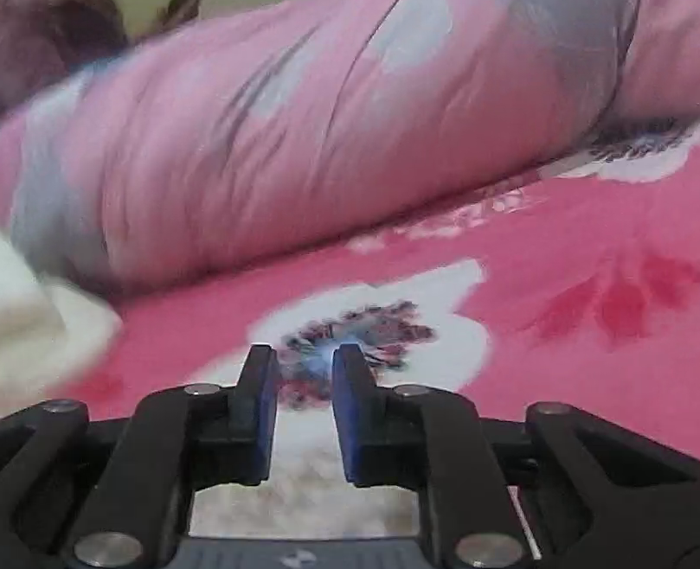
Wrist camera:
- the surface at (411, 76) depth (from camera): 0.59 metres
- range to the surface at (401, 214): 0.65 metres
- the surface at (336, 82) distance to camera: 0.60 metres
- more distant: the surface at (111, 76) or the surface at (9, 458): the surface at (111, 76)
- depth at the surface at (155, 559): 0.06 metres
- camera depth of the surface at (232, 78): 0.65 metres
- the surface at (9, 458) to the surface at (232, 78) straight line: 0.62 metres
